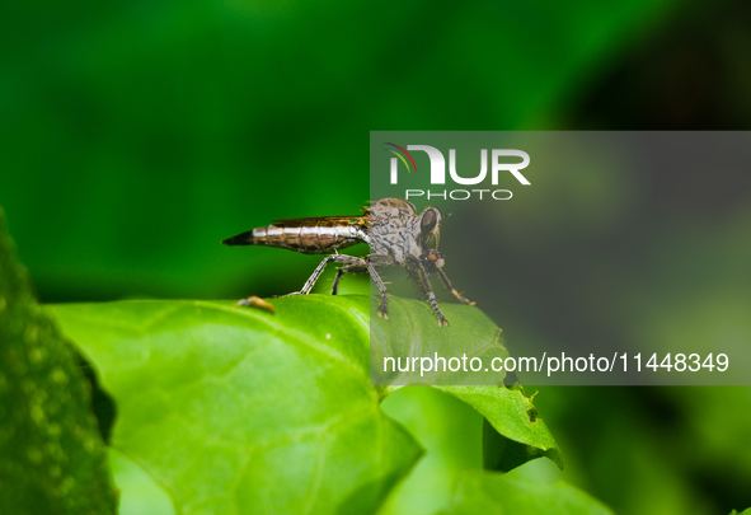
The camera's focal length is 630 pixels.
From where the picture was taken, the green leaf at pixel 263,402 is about 6 centimeters away.
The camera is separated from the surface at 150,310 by 6 centimeters.
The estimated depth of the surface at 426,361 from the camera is 7 centimeters.
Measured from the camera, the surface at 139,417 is 6 centimeters away.
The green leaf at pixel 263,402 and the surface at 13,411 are 2 centimeters apart.
